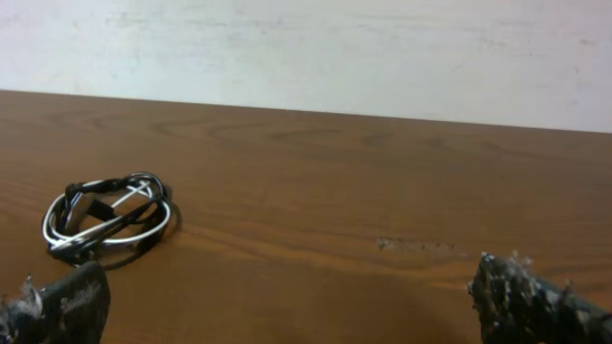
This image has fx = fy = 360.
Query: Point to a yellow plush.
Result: I can't answer that: there isn't a yellow plush in the photo.
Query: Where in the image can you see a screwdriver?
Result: This image doesn't seem to have a screwdriver in it.
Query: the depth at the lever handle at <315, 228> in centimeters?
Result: This image doesn't seem to have a lever handle in it.
Query: Where in the image can you see a small scuff?
Result: <416, 245>
